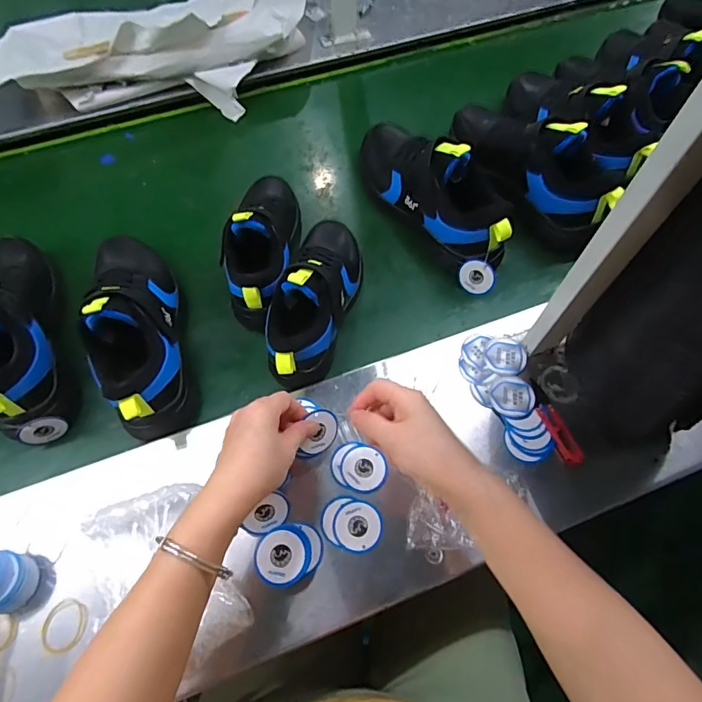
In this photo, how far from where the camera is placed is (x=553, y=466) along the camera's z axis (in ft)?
1.615

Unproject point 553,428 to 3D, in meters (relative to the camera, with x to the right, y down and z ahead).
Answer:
(0.220, 0.084, 0.494)

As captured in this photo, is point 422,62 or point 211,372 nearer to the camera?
point 211,372

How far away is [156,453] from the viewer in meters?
0.534

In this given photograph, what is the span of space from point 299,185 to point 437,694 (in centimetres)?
68.7

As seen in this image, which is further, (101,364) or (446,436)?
(101,364)

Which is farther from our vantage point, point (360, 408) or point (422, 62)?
point (422, 62)

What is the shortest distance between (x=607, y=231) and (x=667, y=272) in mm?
65

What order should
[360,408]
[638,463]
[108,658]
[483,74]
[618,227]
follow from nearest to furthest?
1. [108,658]
2. [618,227]
3. [360,408]
4. [638,463]
5. [483,74]

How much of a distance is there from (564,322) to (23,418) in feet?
1.914

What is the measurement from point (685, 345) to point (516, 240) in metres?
0.304

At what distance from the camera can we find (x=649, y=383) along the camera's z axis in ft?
1.406

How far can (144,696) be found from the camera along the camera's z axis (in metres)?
0.297

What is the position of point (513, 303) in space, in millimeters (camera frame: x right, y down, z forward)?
(214, -63, 601)

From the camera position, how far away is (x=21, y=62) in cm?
67.3

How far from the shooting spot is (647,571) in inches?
52.96

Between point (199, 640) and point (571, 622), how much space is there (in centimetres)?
30.4

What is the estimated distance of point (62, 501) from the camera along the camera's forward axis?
0.481 metres

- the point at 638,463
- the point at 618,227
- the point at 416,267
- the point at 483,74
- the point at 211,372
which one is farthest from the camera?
the point at 483,74

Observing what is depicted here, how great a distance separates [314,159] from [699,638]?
5.121 ft

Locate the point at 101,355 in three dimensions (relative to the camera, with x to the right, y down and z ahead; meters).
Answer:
(-0.274, 0.005, 0.498)

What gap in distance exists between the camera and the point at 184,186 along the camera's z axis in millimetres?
707

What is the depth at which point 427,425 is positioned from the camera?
1.205 feet
